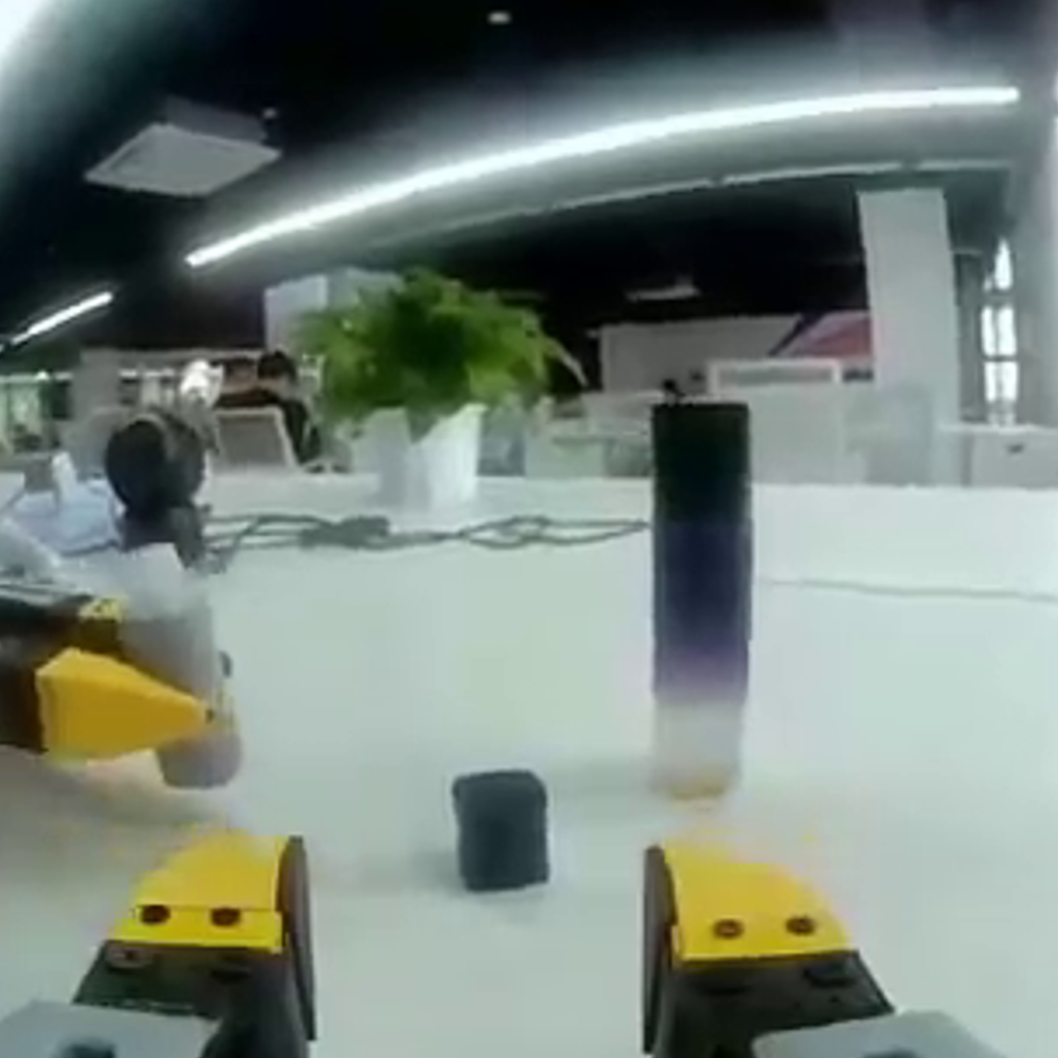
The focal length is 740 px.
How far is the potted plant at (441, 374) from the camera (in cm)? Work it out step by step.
True size ≈ 27.2 cm
Edge pixels: (359, 427), (535, 314)
Apparent size = √((535 − 359)² + (427 − 314)²) = 209 px
Depth = focal length × true size ÷ apparent size = 740 × 27.2 ÷ 209 = 96.3 cm
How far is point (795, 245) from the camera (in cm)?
452.1
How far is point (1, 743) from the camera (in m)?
0.164
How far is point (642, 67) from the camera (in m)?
3.084
